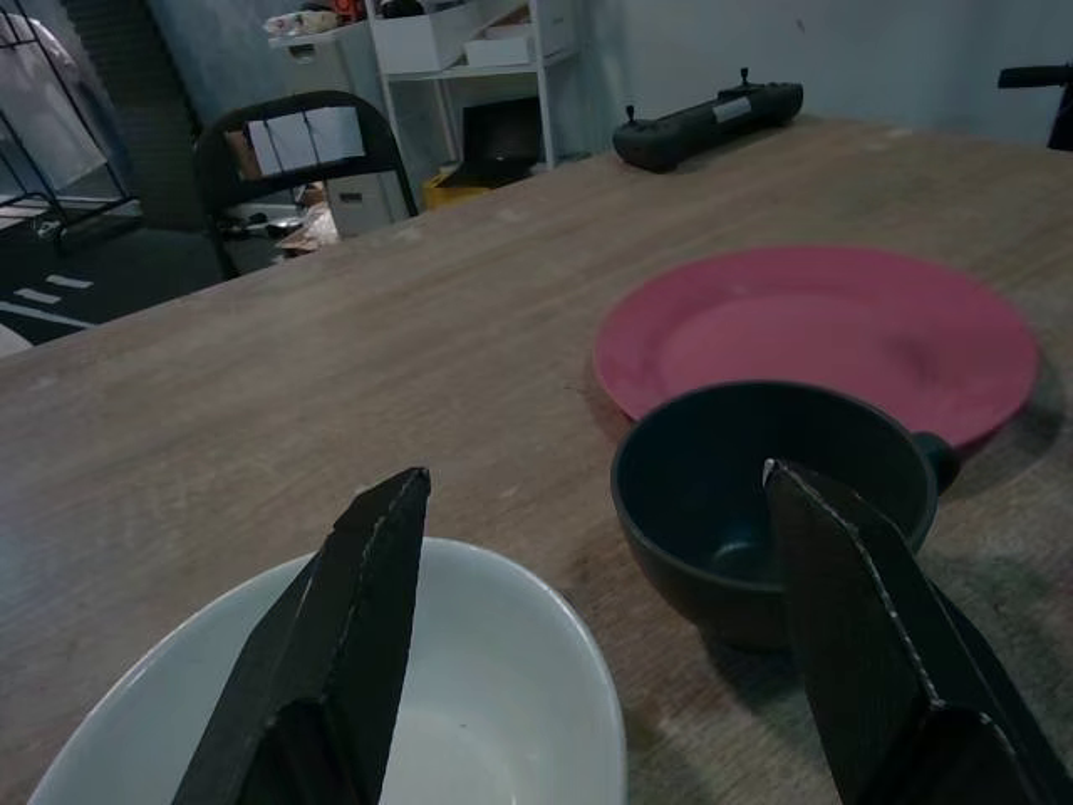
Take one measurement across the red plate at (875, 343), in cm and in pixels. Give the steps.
True size: about 21.4 cm
Edge pixels: (606, 320), (1037, 358)
Apparent size = sqrt((1037 - 606)^2 + (358 - 320)^2) = 433 px
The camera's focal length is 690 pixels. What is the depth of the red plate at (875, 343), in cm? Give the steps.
Distance = focal length * true size / apparent size = 690 * 21.4 / 433 = 34.1 cm
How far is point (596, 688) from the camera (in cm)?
17.4
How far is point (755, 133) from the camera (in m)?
0.72
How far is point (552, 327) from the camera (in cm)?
44.4
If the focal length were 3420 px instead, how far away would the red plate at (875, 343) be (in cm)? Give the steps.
Distance = focal length * true size / apparent size = 3420 * 21.4 / 433 = 169.0 cm
